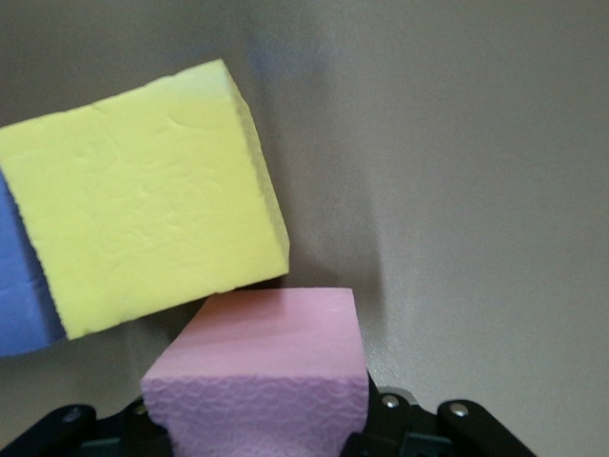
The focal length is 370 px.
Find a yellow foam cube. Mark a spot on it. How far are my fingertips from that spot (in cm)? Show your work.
Where the fingertips would meet: at (282, 364), depth ≈ 16.4 cm
Yellow foam cube: at (142, 195), depth ≈ 10.0 cm
Ahead = object depth - fingertip depth = 10.0 - 16.4 = -6.4 cm
Right of the fingertips ≈ -3.4 cm
Down from the fingertips ≈ -6.9 cm
Straight-line distance = √(ahead² + right² + down²) = √((-6.4)² + (-3.4)² + (-6.9)²) = 10.0 cm
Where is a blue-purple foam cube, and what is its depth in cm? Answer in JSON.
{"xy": [21, 286], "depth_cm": 10.0}
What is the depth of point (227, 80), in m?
0.099
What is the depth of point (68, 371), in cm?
16.1
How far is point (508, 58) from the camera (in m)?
0.157
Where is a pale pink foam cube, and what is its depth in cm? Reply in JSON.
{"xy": [266, 376], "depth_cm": 9.2}
